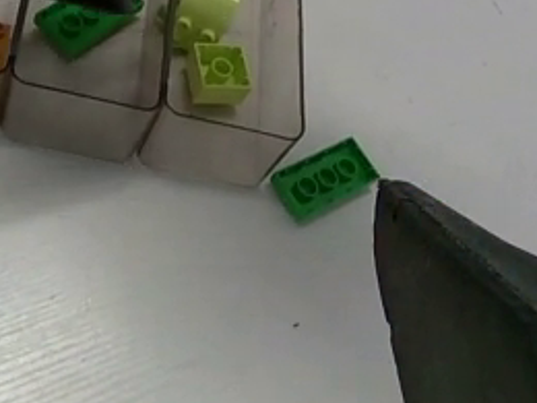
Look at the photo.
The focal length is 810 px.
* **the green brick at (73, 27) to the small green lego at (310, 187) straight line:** 0.171 metres
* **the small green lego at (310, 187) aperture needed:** 0.034 metres
